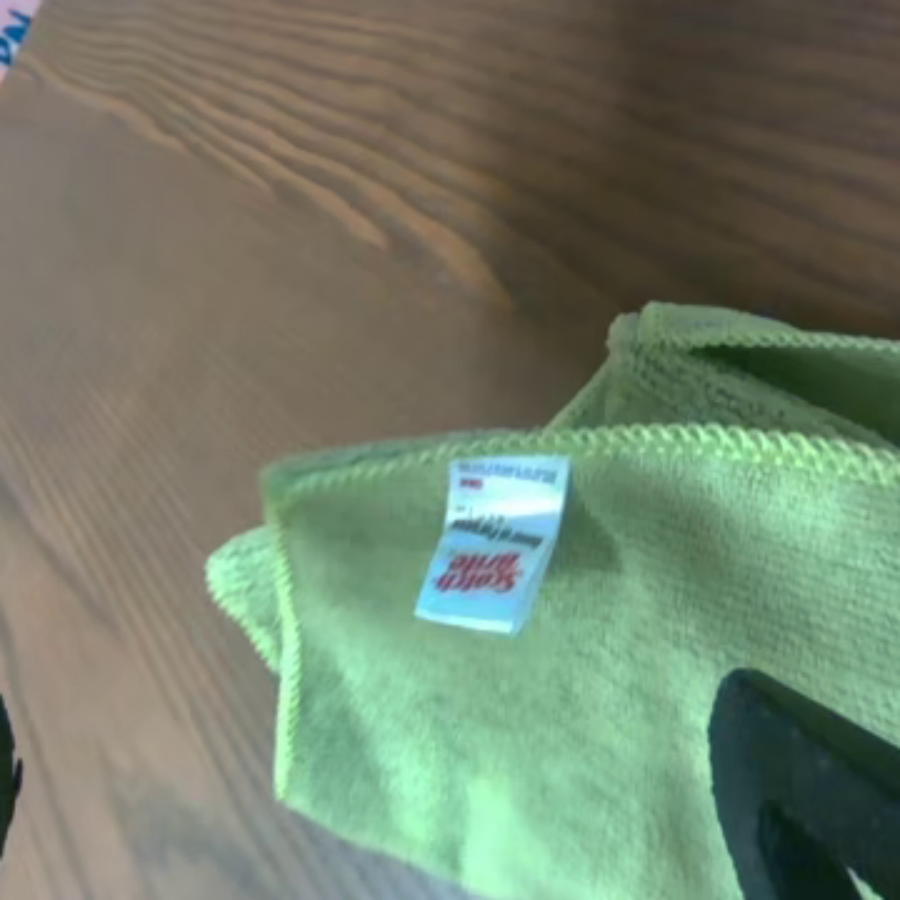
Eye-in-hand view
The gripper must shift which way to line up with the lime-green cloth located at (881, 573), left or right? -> My answer: right.
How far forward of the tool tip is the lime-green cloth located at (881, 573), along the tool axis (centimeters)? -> Close to 3.8 centimeters.
